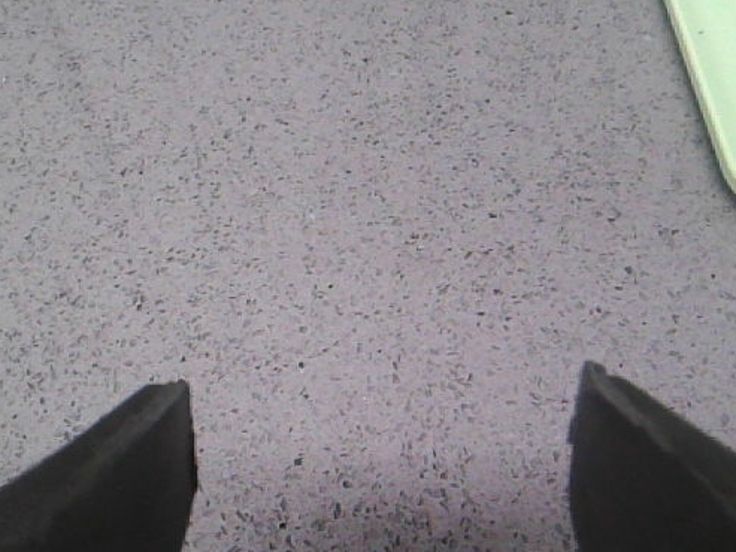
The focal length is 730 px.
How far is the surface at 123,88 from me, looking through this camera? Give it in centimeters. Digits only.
32.5

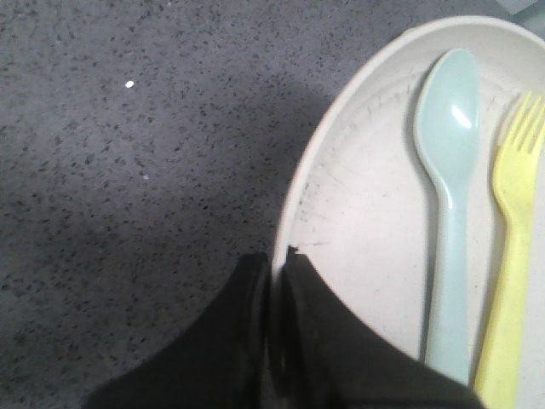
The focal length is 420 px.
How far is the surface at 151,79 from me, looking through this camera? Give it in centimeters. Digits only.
22.8

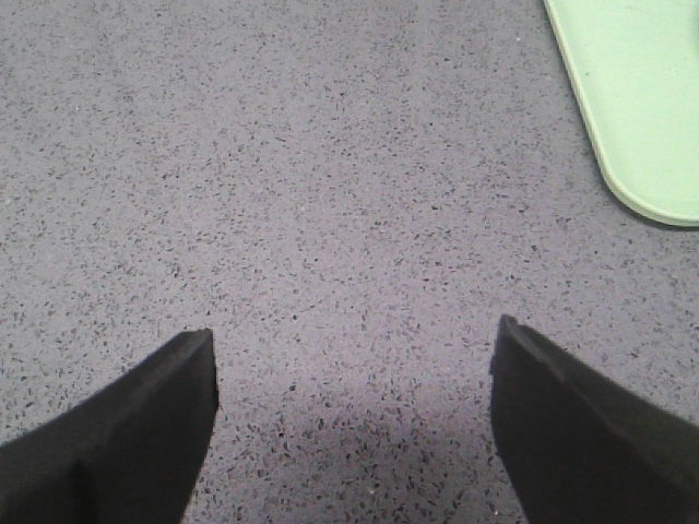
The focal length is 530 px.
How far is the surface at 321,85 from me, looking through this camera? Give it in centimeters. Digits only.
33.4

